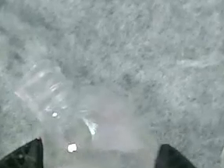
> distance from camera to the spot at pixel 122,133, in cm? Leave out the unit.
15.9
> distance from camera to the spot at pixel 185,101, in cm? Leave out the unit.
15.5
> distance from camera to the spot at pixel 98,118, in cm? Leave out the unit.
15.5
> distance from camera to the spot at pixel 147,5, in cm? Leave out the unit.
13.8
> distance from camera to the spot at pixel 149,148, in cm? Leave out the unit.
16.4
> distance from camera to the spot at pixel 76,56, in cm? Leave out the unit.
14.3
